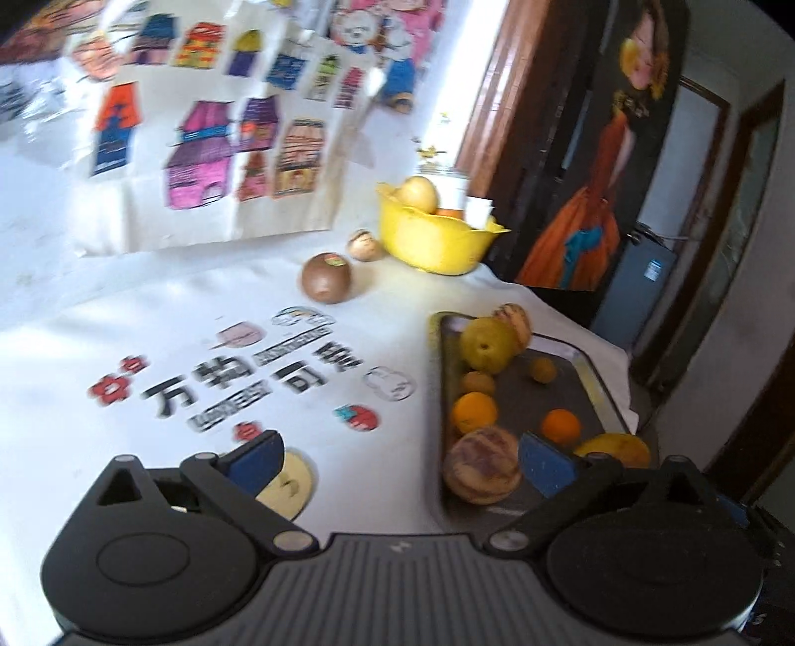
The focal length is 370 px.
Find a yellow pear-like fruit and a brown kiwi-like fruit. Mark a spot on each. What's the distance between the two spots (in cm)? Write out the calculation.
Yellow pear-like fruit: pixel (487, 345), depth ~ 32.9 cm
Brown kiwi-like fruit: pixel (326, 278), depth ~ 36.4 cm
Gap across the image ~ 16.9 cm
Depth gap = 36.4 - 32.9 = 3.5 cm
Straight-line distance = sqrt(gap across the image**2 + depth gap**2) = sqrt(16.9**2 + 3.5**2) = 17.3 cm
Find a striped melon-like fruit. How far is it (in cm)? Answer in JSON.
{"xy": [482, 464], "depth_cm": 19.6}
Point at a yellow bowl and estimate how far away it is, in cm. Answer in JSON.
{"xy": [437, 238], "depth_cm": 50.5}
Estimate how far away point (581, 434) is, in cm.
30.9
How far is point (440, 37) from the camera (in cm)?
47.2
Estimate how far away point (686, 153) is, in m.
1.581
